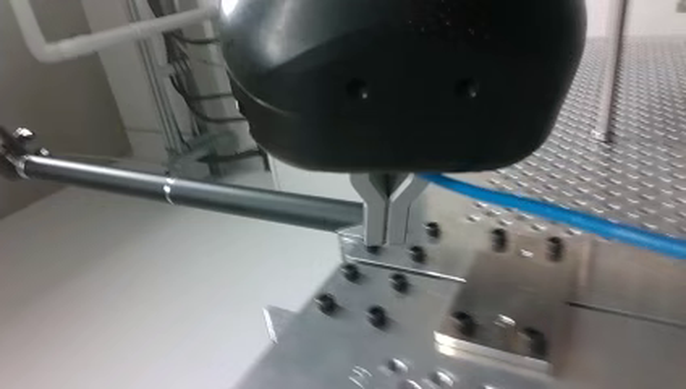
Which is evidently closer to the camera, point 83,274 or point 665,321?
point 665,321

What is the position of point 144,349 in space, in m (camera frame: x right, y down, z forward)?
(-0.529, 0.361, 1.281)

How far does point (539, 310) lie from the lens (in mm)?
235

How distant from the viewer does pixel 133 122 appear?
2516 millimetres

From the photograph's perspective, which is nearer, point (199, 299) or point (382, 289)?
point (382, 289)

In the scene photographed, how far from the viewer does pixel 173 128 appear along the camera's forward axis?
1.983 metres

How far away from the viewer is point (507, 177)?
379 mm

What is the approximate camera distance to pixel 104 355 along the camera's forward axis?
127.6cm

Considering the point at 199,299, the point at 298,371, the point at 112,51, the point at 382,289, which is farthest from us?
the point at 112,51

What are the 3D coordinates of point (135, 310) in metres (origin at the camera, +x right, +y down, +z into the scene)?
(-0.618, 0.290, 1.428)

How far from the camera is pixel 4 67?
6.508 feet

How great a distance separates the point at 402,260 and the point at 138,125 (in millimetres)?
2521

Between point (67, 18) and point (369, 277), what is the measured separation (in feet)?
7.938

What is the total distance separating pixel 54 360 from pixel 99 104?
1.524 meters

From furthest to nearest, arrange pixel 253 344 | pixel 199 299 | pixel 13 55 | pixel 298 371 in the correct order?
pixel 13 55
pixel 199 299
pixel 253 344
pixel 298 371

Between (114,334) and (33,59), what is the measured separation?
1414 millimetres

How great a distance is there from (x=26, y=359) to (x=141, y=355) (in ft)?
1.048

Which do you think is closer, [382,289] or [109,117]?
[382,289]

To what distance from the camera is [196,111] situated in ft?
6.783

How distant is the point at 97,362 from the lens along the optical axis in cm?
125.4

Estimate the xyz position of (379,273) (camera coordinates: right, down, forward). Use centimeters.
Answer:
(1.8, 3.6, 28.3)

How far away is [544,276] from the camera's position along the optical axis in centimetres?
25.8

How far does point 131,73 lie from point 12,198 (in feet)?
2.507
